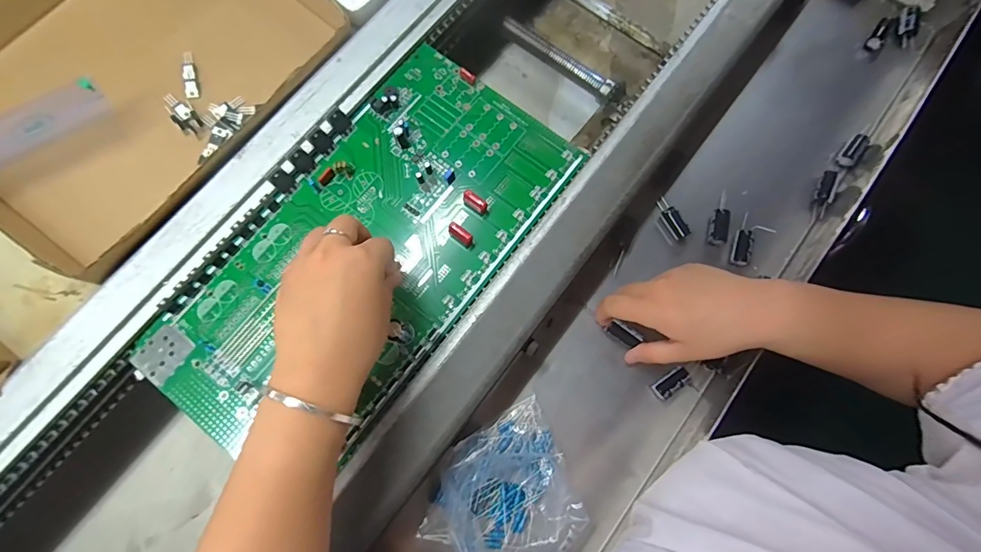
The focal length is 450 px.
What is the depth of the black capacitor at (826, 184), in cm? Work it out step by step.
Endpoints: (832, 170), (820, 203)
Actual span ~ 3.4 cm
Span in the image = sqrt((832 - 820)**2 + (203 - 170)**2) = 35 px
Distance = focal length * actual span / span in the image = 450 * 3.4 / 35 = 43.7 cm
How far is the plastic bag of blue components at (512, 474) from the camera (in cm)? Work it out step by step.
Endpoints: (419, 526), (587, 525)
Actual span ~ 13.4 cm
Span in the image = sqrt((587 - 419)**2 + (526 - 525)**2) = 168 px
Distance = focal length * actual span / span in the image = 450 * 13.4 / 168 = 35.9 cm
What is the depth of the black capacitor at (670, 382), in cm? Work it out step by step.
Endpoints: (655, 395), (687, 370)
Actual span ~ 3.5 cm
Span in the image = sqrt((687 - 655)**2 + (395 - 370)**2) = 41 px
Distance = focal length * actual span / span in the image = 450 * 3.5 / 41 = 38.4 cm
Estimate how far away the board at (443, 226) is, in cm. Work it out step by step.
Endpoints: (498, 92), (208, 437)
Actual span ~ 36.8 cm
Span in the image = sqrt((498 - 208)**2 + (437 - 92)**2) = 451 px
Distance = focal length * actual span / span in the image = 450 * 36.8 / 451 = 36.7 cm
